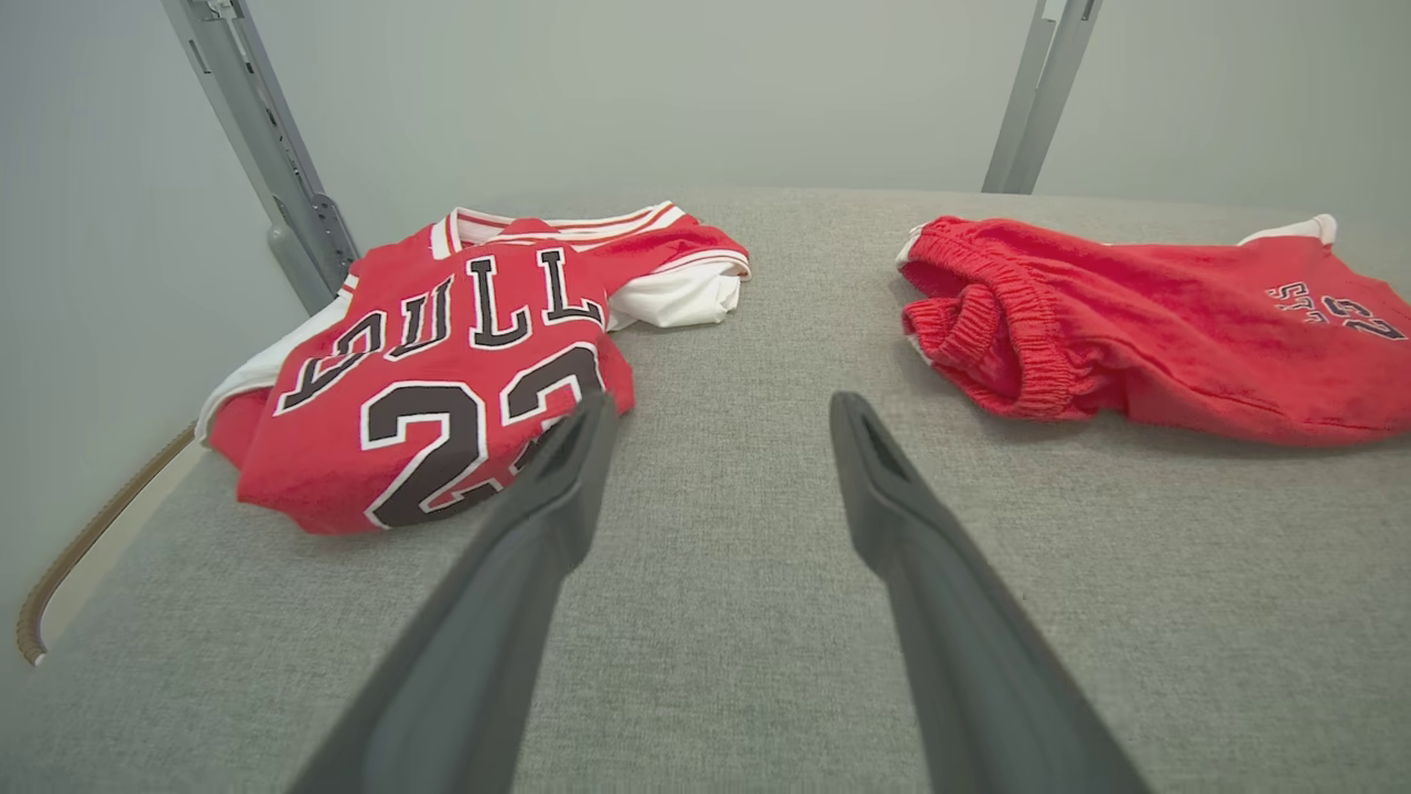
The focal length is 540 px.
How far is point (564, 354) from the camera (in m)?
0.207
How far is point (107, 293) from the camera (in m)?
0.470
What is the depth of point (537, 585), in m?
0.071
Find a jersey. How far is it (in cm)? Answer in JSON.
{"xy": [441, 363], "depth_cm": 20.6}
